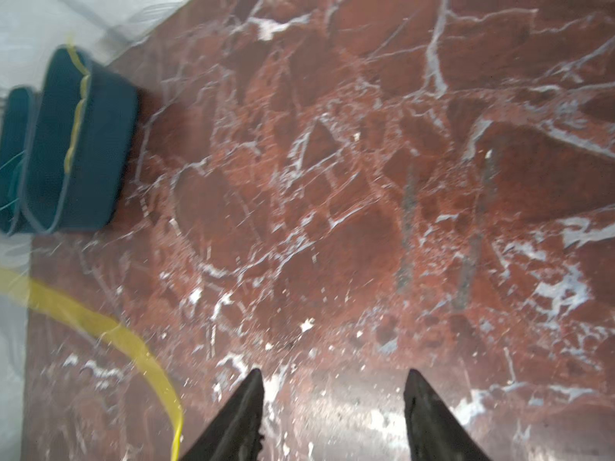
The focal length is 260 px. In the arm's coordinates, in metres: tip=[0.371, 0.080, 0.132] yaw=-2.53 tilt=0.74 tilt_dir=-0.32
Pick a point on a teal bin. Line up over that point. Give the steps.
Teal bin: pixel (69, 200)
Where the gripper would land: (403, 316)
Gap right in the picture ≈ -0.423 m
Gap up in the picture ≈ 0.117 m
Picture right, in the arm's axes = (cos(yaw), sin(yaw)) = (cos(-2.53), sin(-2.53)) = (-0.819, -0.574)
Picture up, in the arm's axes = (-sin(yaw), cos(yaw)) = (0.574, -0.819)
Move = gap right × picture right + gap up × picture up = -0.423 × (-0.819, -0.574) + 0.117 × (0.574, -0.819) = (0.414, 0.147) m
New position = tip + move = (0.371, 0.080) + (0.414, 0.147) = (0.785, 0.227) m
Distance to move = √(0.414² + 0.147²) = 0.439 m
Lined up before the move (within 0.02 m)? 0.439 ≥ 0.02, so no
